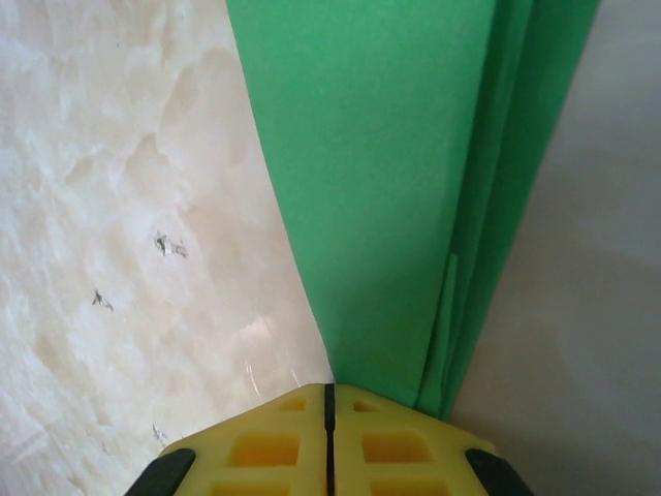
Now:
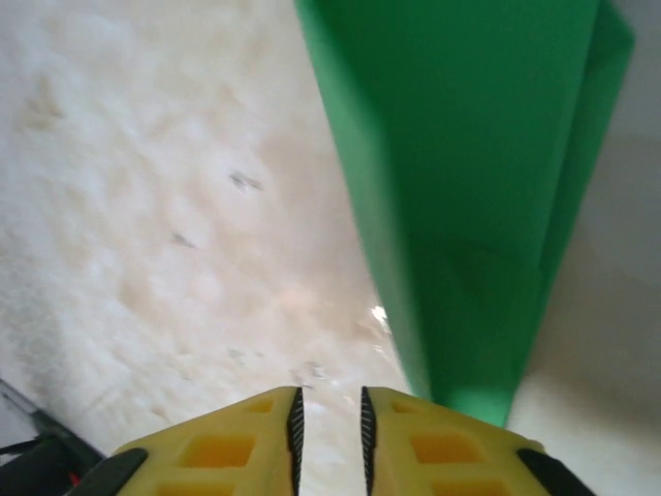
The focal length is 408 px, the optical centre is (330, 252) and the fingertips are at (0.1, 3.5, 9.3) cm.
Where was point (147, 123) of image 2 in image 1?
[64, 165]
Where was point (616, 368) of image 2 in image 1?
out of view
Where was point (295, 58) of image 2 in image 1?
[225, 111]
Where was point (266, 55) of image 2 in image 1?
[194, 105]
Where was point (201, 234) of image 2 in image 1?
[120, 294]
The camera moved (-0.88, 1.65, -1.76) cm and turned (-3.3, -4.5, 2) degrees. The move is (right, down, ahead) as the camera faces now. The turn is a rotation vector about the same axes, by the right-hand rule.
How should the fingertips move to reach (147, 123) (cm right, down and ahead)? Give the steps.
Match in image 1: (64, 165)
Lens distortion: small
Corrected for the turn = (64, 165) rotated by (3.3, 4.5, -2) degrees = (101, 153)
Shift in x = 101 - 147 = -46 px
Pixels from centre = 101 - 330 = -229 px
Depth = (focal length · move right - pixels from centre · move ahead) / shift = (408 · (-0.88) - (-229) · (-1.76)) / (-46) = (-359.04 - 403.04) / (-46) = -762.08 / (-46) = 16.6 cm
Right of the camera = (x - centre x) · depth / focal length = (147 - 330) · 16.6 / 408 = -7.4 cm
Down from the camera = (y - centre y) · depth / focal length = (123 - 252) · 16.6 / 408 = -5.2 cm
From the fingertips = (right, down, depth) - fingertips = (-7.4, -5.2, 16.6) - (0.1, 3.5, 9.3) = (-7.5, -8.7, 7.3) cm
Between the fingers? no
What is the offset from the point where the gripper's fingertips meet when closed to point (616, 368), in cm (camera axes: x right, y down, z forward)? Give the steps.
Match in image 1: out of view, so can't triangulate
Estimated depth ≈ 8.5 cm
Right of the camera = (x - centre x) · depth / focal length = (616 - 330) · 8.5 / 408 = 6.0 cm
Down from the camera = (y - centre y) · depth / focal length = (368 - 252) · 8.5 / 408 = 2.4 cm
From the fingertips = (right, down, depth) - fingertips = (6.0, 2.4, 8.5) - (0.1, 3.5, 9.3) = (5.9, -1.1, -0.8) cm
Between the fingers? no
